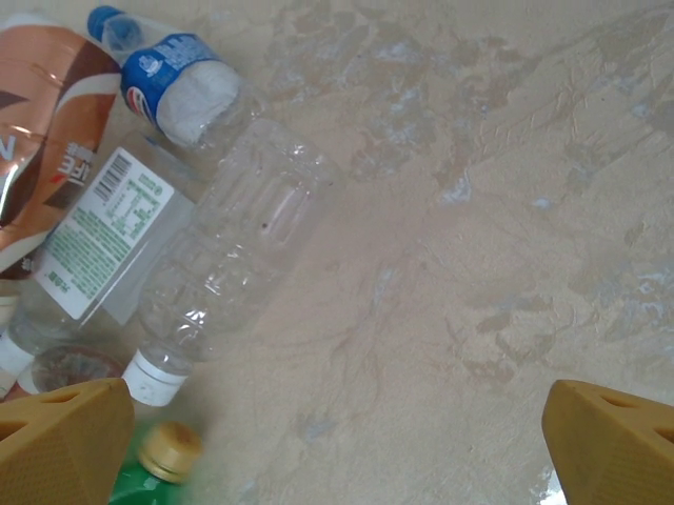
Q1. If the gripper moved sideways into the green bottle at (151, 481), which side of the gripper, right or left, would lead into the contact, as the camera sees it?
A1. left

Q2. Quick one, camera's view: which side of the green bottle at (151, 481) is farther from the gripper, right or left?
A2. left

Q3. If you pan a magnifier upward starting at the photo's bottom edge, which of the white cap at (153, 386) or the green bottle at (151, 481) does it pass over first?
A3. the green bottle

